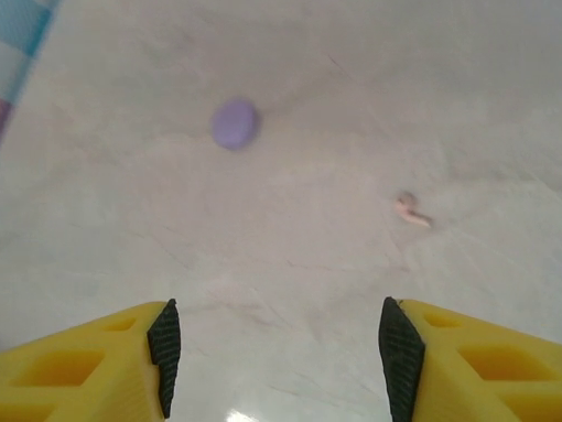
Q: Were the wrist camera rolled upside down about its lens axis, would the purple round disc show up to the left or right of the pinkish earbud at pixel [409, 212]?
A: right
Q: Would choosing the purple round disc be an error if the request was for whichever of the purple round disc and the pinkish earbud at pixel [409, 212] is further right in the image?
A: yes
